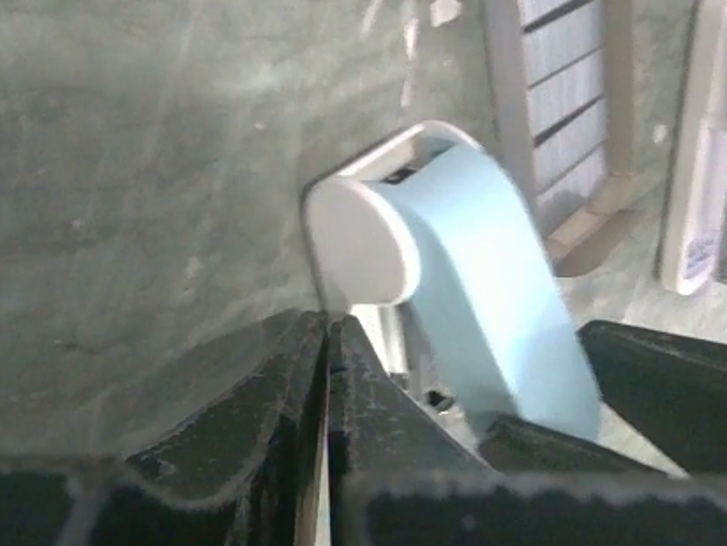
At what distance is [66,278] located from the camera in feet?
0.382

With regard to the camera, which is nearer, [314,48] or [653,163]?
[314,48]

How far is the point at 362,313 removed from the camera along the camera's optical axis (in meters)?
0.144

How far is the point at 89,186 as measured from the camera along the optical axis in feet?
0.374

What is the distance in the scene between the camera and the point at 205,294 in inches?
5.34

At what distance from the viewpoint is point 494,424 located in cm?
13.6

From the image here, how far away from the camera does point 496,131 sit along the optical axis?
0.585 ft

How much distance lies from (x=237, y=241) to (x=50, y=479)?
10.4cm

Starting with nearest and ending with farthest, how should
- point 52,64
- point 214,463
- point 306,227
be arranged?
point 214,463, point 52,64, point 306,227

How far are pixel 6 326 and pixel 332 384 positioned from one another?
0.162 ft

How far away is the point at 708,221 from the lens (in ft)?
0.832

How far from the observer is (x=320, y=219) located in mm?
140

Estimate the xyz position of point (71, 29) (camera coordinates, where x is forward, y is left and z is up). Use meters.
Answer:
(0.104, 0.041, 0.034)

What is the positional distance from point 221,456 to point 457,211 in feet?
0.206

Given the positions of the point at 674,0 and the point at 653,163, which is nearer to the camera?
the point at 674,0

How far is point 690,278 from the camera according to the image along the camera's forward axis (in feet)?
0.866

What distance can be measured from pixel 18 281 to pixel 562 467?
89 millimetres

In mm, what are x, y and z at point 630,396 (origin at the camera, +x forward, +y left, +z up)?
(145, -51, -23)

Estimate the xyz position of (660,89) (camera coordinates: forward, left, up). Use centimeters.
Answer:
(22.8, -9.0, 5.6)

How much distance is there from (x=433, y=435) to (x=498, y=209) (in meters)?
0.054

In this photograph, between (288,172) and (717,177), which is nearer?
(288,172)

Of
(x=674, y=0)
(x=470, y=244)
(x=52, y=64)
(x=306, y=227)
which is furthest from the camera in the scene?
(x=674, y=0)
